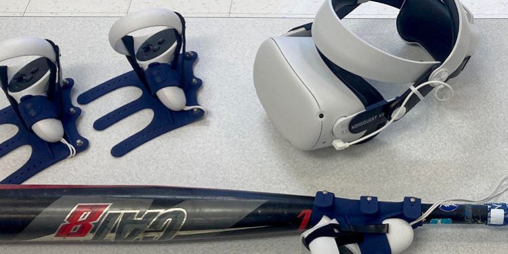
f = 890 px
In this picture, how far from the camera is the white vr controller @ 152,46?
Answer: That's 1.35 metres.
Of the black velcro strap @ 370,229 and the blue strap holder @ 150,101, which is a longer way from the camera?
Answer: I think the blue strap holder.
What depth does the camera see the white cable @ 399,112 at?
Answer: 1.22 metres or so.
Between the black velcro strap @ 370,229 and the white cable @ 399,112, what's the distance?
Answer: About 0.18 metres apart.
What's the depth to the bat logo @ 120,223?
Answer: Estimated at 1.17 metres.
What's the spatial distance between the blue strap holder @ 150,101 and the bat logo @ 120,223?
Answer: Just about 0.25 metres.
